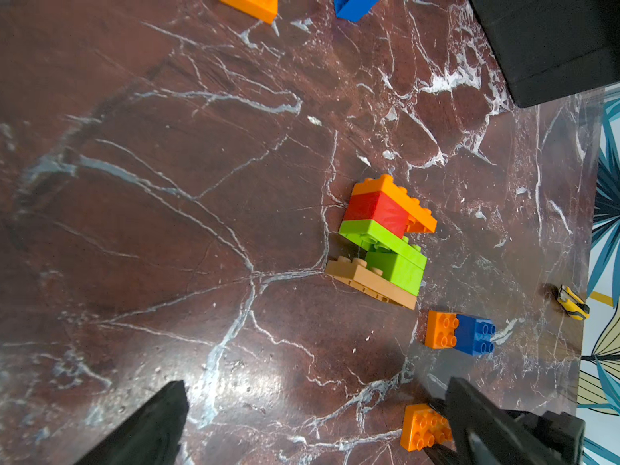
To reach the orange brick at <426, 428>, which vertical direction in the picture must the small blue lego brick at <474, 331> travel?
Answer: down
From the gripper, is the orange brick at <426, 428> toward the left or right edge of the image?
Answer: right
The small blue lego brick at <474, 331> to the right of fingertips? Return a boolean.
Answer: true
